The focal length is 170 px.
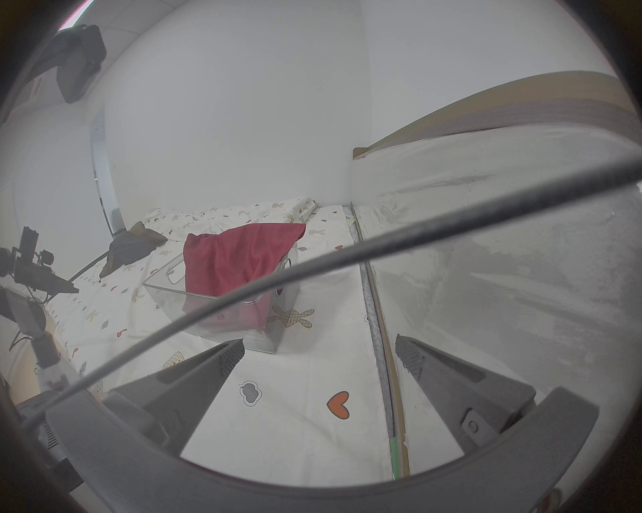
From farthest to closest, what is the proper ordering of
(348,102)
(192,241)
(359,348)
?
1. (348,102)
2. (192,241)
3. (359,348)

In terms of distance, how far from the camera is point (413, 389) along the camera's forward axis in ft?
0.48

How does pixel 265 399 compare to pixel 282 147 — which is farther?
pixel 282 147

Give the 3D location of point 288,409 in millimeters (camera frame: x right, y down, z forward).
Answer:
(-48, 225, 206)

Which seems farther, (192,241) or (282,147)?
(282,147)

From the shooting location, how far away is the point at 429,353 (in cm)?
6.6

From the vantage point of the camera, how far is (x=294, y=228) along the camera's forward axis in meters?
0.38

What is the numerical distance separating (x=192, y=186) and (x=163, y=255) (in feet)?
2.79

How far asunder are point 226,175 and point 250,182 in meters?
0.23

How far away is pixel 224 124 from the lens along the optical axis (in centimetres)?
100.7

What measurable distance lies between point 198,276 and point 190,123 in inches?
60.45

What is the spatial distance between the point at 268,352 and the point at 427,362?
0.30 meters

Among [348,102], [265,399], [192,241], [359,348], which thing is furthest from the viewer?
[348,102]

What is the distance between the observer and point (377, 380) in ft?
0.78

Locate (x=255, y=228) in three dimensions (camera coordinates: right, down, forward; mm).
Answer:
(-153, -70, 394)

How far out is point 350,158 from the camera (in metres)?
1.12

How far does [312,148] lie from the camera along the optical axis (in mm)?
1095

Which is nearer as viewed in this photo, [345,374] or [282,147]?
[345,374]

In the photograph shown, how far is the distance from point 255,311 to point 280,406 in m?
0.15

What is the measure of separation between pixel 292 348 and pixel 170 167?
6.215ft

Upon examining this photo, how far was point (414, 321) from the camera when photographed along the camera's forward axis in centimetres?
17.2

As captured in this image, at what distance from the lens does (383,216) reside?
32.9 centimetres

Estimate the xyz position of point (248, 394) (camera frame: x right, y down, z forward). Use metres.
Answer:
(-0.116, 0.220, 0.225)
